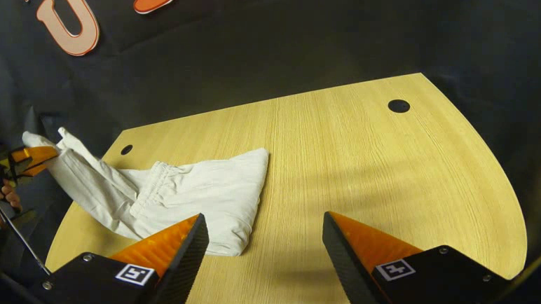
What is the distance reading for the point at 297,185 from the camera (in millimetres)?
414

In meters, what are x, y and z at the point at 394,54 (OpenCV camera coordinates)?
(0.333, -0.274, 0.474)

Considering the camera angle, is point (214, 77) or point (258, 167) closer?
point (258, 167)

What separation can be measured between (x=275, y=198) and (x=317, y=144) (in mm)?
160

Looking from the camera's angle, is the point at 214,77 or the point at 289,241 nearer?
the point at 289,241

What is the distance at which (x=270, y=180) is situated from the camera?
1.459 ft

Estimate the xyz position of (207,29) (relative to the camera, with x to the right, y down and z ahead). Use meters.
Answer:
(-0.149, -0.325, 0.439)

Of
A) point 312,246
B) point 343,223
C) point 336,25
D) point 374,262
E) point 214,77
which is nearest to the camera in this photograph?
point 374,262

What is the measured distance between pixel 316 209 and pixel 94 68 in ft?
2.618

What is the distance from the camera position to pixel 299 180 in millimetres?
421

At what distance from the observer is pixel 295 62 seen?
529 mm

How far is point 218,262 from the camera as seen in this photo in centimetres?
33.9

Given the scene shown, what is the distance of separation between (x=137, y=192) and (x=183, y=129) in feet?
1.032

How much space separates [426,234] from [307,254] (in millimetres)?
184

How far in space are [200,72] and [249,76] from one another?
0.138m

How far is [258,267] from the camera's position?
12.42 inches

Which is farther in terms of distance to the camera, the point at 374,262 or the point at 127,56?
the point at 127,56

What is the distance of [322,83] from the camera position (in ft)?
1.936

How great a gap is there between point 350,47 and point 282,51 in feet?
0.567

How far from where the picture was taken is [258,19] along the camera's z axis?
1.363 ft

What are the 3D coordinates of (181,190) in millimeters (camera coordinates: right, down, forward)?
(-188, 99, 448)

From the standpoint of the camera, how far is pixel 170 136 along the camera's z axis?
27.28 inches

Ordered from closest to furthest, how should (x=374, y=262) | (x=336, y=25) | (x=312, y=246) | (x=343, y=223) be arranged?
(x=374, y=262)
(x=343, y=223)
(x=312, y=246)
(x=336, y=25)
